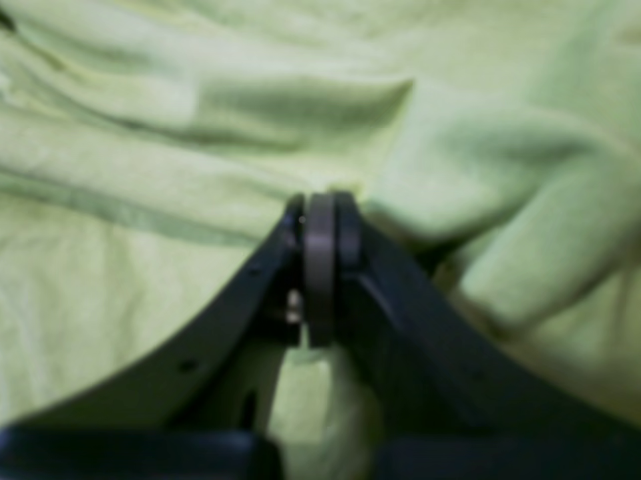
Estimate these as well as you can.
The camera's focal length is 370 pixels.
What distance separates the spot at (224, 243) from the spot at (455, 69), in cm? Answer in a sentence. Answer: The actual distance between the spot at (224, 243) and the spot at (455, 69) is close to 10.4 cm.
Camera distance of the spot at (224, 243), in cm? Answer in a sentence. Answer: The spot at (224, 243) sits 14.1 cm from the camera.
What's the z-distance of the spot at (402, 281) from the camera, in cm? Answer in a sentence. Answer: The z-distance from the camera to the spot at (402, 281) is 7.9 cm.
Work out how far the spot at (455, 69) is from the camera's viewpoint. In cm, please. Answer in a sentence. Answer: From the lens, the spot at (455, 69) is about 12.6 cm away.
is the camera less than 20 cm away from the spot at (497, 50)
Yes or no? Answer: yes
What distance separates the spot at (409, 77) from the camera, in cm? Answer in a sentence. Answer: From the lens, the spot at (409, 77) is about 12.5 cm away.
